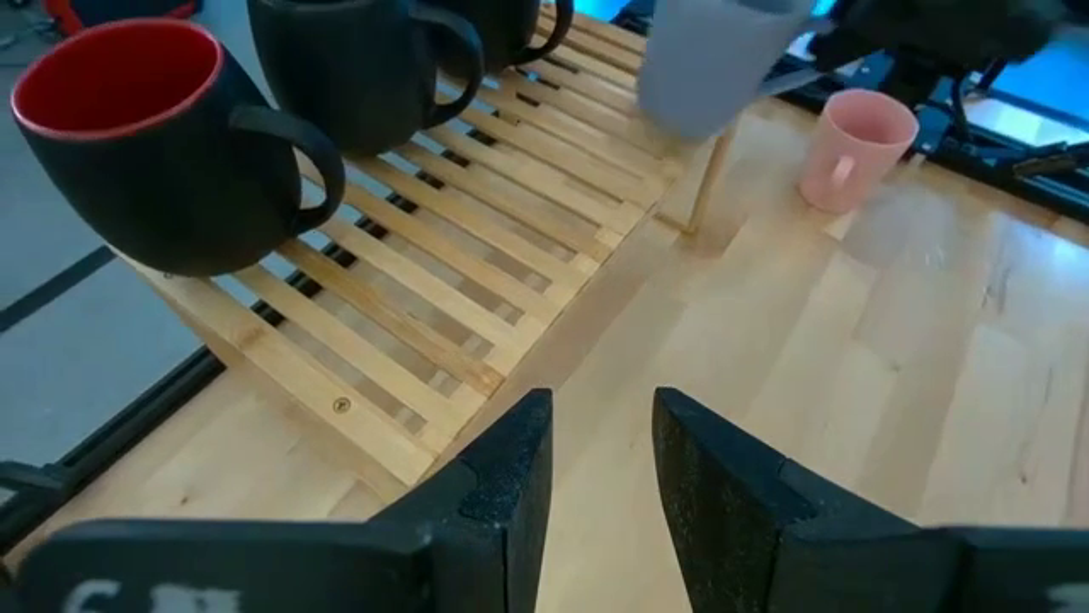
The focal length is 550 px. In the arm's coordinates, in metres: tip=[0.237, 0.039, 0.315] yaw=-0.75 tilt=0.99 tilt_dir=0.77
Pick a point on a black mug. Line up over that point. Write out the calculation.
Black mug: pixel (160, 138)
Spot straight below the gripper: below the image
Offset right in the image ~ -0.169 m
Offset up in the image ~ 0.143 m
Image right, in the arm's axes = (cos(yaw), sin(yaw)) = (cos(-0.75), sin(-0.75)) = (0.732, -0.682)
Image up, in the arm's axes = (-sin(yaw), cos(yaw)) = (0.682, 0.732)
Move = offset right * image right + offset up * image up = -0.169 * (0.732, -0.682) + 0.143 * (0.682, 0.732) = (-0.026, 0.220) m
Target = tip + move = (0.237, 0.039) + (-0.026, 0.220) = (0.211, 0.259) m
Distance to move = sqrt((-0.026)**2 + 0.220**2) = 0.222 m
Lined up before the move (within 0.02 m)? 0.222 >= 0.02, so no
